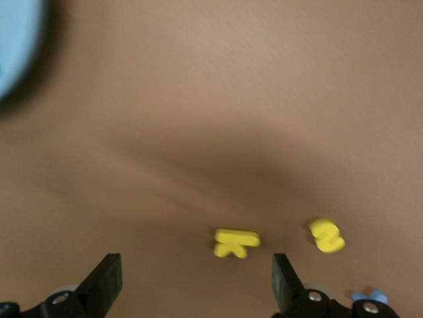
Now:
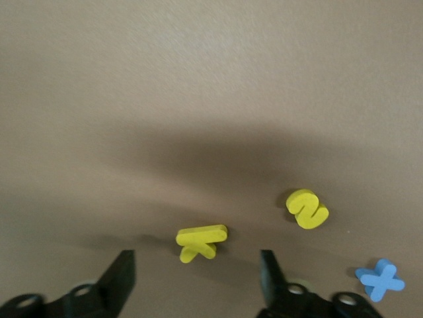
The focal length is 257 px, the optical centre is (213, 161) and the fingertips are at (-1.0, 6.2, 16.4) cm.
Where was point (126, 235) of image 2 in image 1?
[169, 224]
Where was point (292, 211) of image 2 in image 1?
[315, 235]
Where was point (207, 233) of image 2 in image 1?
[242, 237]
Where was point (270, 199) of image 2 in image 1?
[298, 221]
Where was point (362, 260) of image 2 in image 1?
[362, 286]
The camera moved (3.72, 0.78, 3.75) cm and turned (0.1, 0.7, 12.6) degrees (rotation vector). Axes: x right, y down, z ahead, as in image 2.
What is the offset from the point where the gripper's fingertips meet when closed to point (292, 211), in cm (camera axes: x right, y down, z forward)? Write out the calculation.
Same point in image 1: (315, 235)
Lens distortion: small
Without the rotation = (315, 235) rotated by (-0.1, -0.7, -12.6) degrees = (325, 212)
Parallax in x = 325 - 292 = 33 px
Pixels from centre = 325 - 213 = 112 px
Depth = (focal length * move right - pixels from centre * move ahead) / parallax = (257 * 3.72 - 112 * 3.75) / 33 = (956.04 - 420) / 33 = 536.04 / 33 = 16.2 cm
Right of the camera = (x - centre x) * depth / focal length = (292 - 213) * 16.2 / 257 = 5.0 cm
Down from the camera = (y - centre y) * depth / focal length = (211 - 161) * 16.2 / 257 = 3.2 cm
From the fingertips = (right, down, depth) - fingertips = (5.0, 3.2, 16.2) - (-1.0, 6.2, 16.4) = (6.0, -3.0, -0.2) cm
Between the fingers? no
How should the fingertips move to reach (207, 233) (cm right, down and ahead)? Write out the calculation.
Same point in image 1: (242, 237)
Lens distortion: small
Without the rotation = (242, 237) rotated by (-0.1, -0.7, -12.6) degrees = (255, 230)
Parallax in x = 255 - 207 = 48 px
Pixels from centre = 255 - 213 = 42 px
Depth = (focal length * move right - pixels from centre * move ahead) / parallax = (257 * 3.72 - 42 * 3.75) / 48 = (956.04 - 157.5) / 48 = 798.54 / 48 = 16.6 cm
Right of the camera = (x - centre x) * depth / focal length = (207 - 213) * 16.6 / 257 = -0.4 cm
Down from the camera = (y - centre y) * depth / focal length = (233 - 161) * 16.6 / 257 = 4.7 cm
From the fingertips = (right, down, depth) - fingertips = (-0.4, 4.7, 16.6) - (-1.0, 6.2, 16.4) = (0.6, -1.5, 0.2) cm
Between the fingers? maybe
